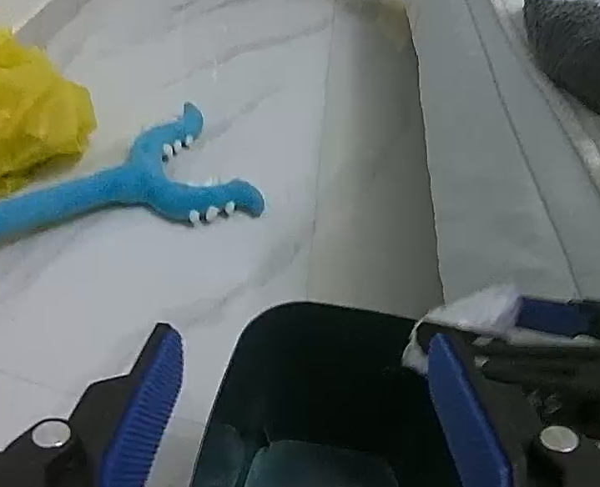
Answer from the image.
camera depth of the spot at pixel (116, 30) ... 1.15 meters.
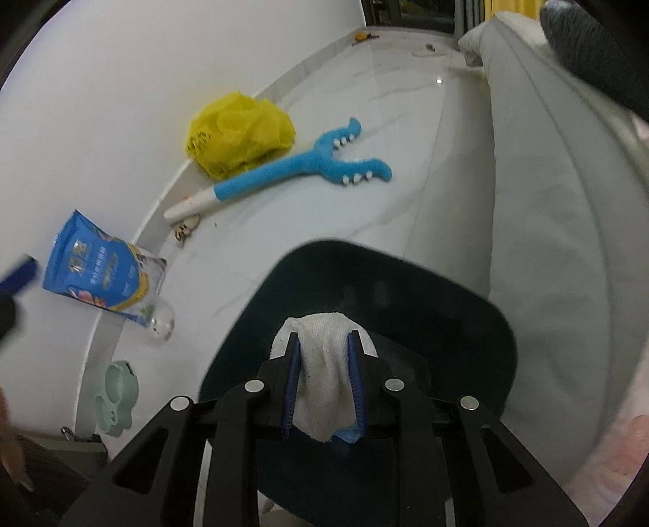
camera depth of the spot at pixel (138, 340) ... 0.57 meters.
